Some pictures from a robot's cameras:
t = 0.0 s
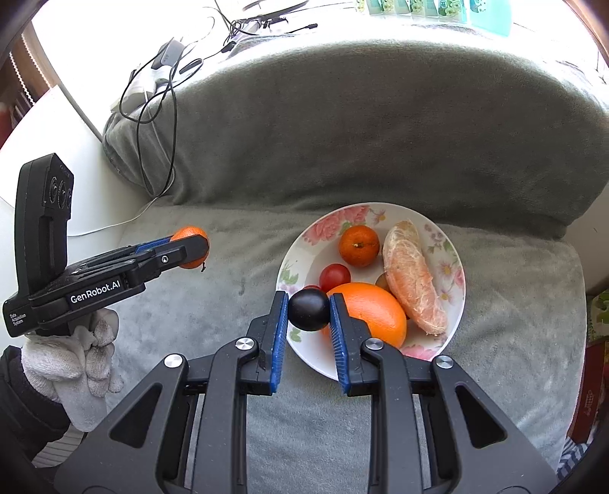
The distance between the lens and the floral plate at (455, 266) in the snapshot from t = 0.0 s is 0.185 metres.
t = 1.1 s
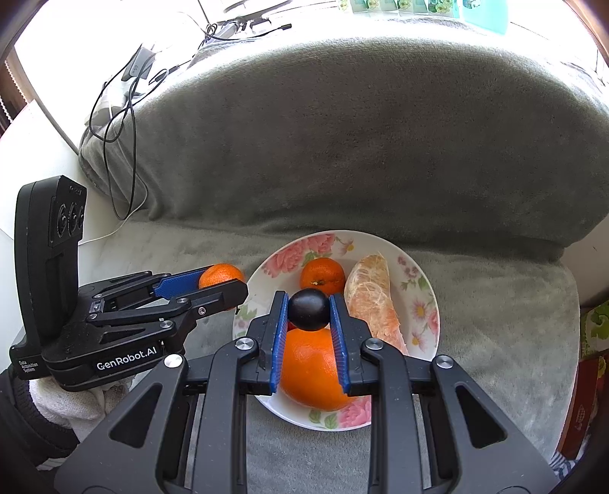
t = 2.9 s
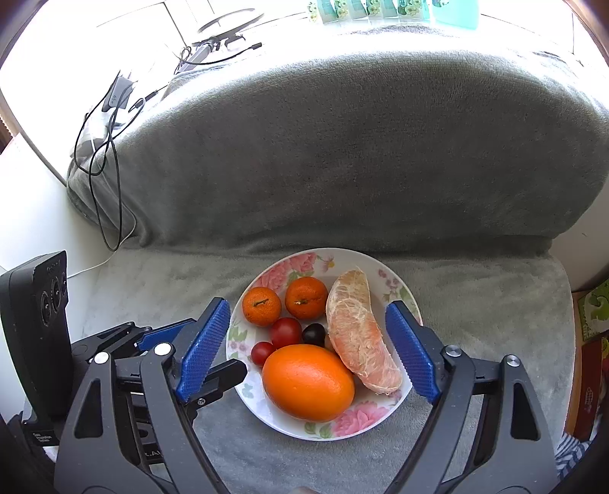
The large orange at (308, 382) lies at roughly 0.140 metres from the camera.
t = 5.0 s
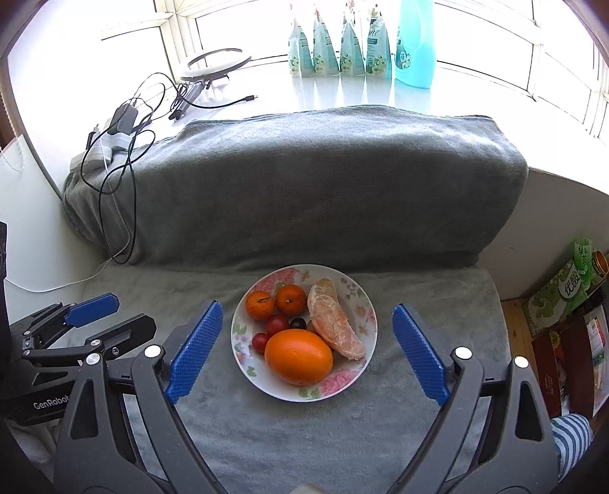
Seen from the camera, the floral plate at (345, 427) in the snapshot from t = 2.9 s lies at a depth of 0.143 metres.
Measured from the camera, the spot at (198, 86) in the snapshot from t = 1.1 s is 0.151 metres away.
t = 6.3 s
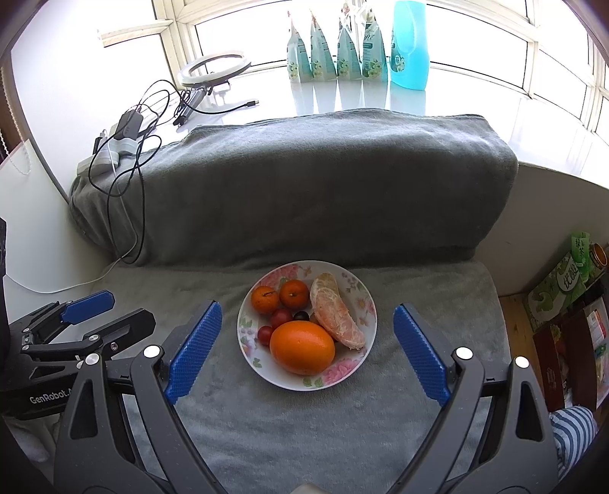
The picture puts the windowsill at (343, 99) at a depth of 0.384 metres.
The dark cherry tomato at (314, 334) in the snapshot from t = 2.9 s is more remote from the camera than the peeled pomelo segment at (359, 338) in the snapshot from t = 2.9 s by 0.042 metres.
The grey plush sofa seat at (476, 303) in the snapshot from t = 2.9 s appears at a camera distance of 0.181 metres.
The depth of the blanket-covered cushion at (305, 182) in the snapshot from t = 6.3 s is 0.273 metres.
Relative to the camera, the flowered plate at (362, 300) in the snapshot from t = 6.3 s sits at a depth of 0.295 metres.
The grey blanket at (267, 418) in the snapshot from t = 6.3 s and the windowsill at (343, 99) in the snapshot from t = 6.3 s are 0.529 metres apart.
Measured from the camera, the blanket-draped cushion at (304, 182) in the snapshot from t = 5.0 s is 0.253 metres away.
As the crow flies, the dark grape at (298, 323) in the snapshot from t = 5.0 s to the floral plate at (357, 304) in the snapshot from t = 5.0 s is 0.079 metres.
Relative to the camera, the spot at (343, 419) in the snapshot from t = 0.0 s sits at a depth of 0.167 metres.
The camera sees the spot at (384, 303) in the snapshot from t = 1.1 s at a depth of 0.161 metres.
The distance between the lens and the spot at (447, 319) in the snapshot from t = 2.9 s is 0.185 metres.
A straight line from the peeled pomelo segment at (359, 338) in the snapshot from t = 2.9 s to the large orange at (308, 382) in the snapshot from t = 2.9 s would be 0.049 metres long.
